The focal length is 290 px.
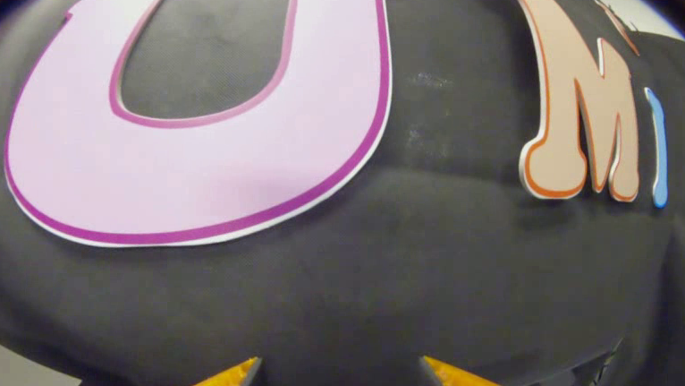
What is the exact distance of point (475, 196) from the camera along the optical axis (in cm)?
21.1

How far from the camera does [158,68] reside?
14.6cm

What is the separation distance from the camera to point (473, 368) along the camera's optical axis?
22.6 cm

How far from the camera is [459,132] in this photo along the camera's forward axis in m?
0.203

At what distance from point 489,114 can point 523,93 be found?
58mm

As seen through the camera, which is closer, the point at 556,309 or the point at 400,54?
the point at 400,54

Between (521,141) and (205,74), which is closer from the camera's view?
(205,74)

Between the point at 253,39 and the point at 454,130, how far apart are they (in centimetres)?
15.6

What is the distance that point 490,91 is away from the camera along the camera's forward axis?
207 millimetres

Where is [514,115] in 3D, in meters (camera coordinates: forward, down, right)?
(0.215, -0.084, 0.145)

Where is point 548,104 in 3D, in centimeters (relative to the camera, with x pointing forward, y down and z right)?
(21.0, -10.6, 18.4)

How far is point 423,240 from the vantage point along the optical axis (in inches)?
7.98

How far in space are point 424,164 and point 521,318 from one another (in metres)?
0.218

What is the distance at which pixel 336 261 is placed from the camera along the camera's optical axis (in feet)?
0.618

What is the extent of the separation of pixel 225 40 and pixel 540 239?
31.9 centimetres

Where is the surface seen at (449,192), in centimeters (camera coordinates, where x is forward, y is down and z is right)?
(20.5, -0.3, 7.8)

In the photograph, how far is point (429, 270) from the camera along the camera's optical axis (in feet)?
0.679

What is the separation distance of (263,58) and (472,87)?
0.154m

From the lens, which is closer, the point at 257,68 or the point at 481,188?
the point at 257,68

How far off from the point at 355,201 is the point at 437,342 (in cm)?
16.1

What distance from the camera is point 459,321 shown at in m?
0.219
